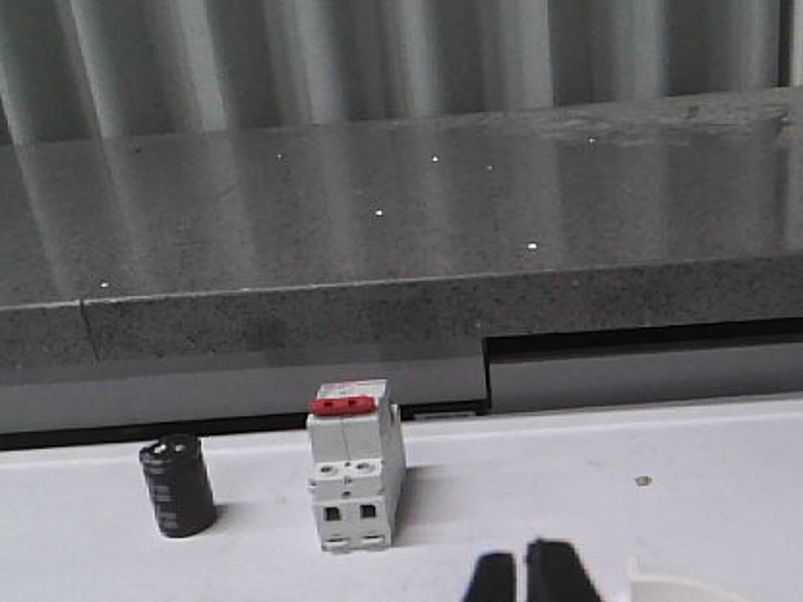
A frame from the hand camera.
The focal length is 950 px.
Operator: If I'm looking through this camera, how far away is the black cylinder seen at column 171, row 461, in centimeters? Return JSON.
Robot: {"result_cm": 48.0}
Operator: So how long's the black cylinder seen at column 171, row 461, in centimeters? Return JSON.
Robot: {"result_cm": 5.3}
